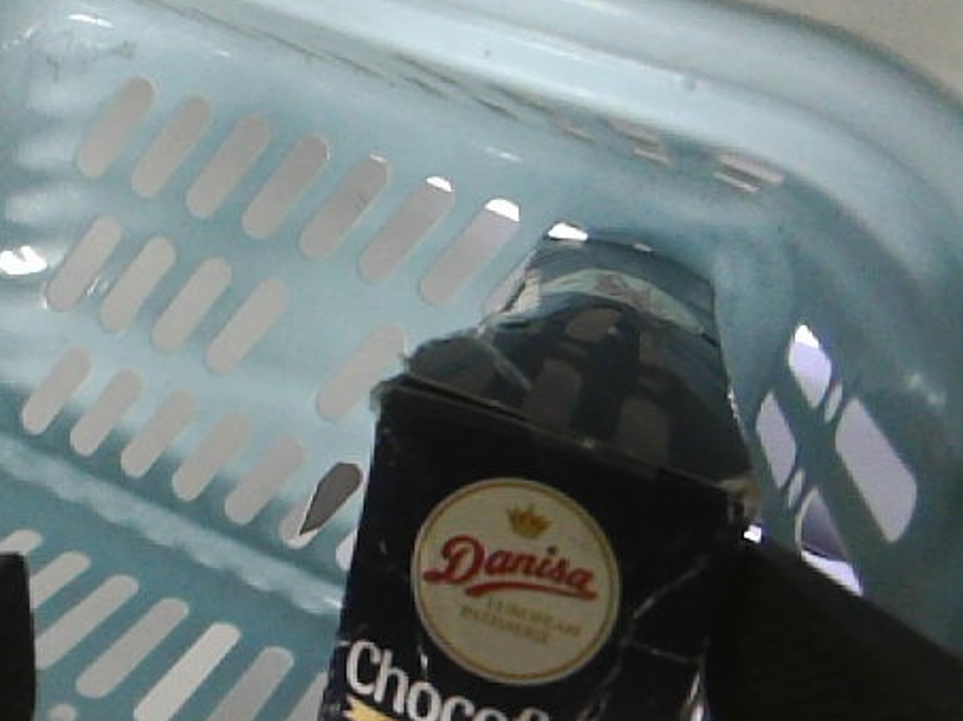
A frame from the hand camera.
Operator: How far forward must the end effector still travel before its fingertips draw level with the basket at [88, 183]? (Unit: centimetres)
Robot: 21.4 cm
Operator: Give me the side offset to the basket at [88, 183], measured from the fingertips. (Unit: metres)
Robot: 0.083 m to the left
